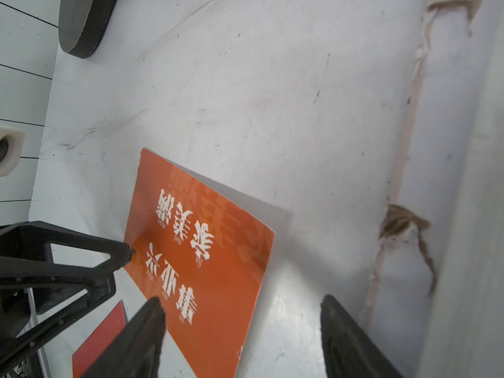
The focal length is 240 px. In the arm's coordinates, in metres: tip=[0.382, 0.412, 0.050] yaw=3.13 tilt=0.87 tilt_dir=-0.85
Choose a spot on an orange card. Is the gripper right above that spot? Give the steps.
Orange card: at (202, 246)
Spot straight below the gripper: (277, 292)
Gap right in the image ≈ -0.052 m
Gap up in the image ≈ 0.014 m
Image right, in the arm's axes = (cos(yaw), sin(yaw)) = (cos(3.13), sin(3.13)) = (-1.000, 0.012)
Image up, in the arm's axes = (-sin(yaw), cos(yaw)) = (-0.012, -1.000)
Move = gap right · image right + gap up · image up = -0.052 · (-1.000, 0.012) + 0.014 · (-0.012, -1.000) = (0.052, -0.015) m
Goal = tip + move = (0.382, 0.412) + (0.052, -0.015) = (0.434, 0.397) m
Distance to move = √(0.052² + (-0.015)²) = 0.054 m
Lined up (within 0.02 m)? 0.054 ≥ 0.02, so no
